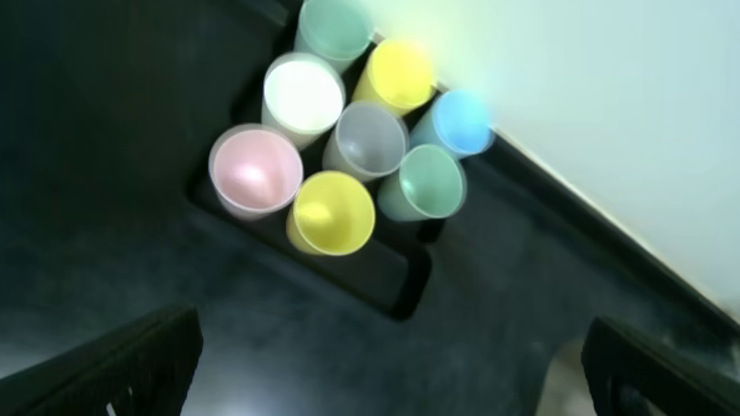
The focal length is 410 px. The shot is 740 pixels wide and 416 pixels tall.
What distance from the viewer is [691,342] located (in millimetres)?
711

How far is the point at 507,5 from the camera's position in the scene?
0.42 metres

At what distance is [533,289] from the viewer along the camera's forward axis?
580 millimetres

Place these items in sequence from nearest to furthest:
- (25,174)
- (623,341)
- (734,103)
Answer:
(623,341)
(25,174)
(734,103)

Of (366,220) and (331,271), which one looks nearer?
(366,220)

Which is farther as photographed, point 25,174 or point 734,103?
point 734,103

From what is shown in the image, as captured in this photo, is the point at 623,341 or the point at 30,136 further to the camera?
the point at 30,136

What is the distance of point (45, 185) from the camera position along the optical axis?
367 mm

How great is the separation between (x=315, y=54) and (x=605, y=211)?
1.614ft

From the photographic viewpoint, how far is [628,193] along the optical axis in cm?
57.0

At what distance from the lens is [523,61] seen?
466 millimetres

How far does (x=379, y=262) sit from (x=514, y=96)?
269 mm

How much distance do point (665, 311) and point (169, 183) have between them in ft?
2.66

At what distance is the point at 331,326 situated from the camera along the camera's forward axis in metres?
0.44

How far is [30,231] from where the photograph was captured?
0.35 metres

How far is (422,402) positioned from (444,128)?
1.056 ft

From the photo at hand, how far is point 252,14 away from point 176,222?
28.9 cm

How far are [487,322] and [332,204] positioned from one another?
0.27 metres

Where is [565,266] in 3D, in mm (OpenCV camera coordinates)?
(303, 91, 623)

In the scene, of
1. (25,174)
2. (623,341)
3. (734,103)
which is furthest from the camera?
(734,103)

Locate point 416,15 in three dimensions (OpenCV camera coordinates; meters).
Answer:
(0.054, -0.224, 0.471)

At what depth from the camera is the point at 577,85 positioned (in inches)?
18.26

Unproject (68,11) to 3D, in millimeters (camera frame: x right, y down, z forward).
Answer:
(-316, -205, 420)
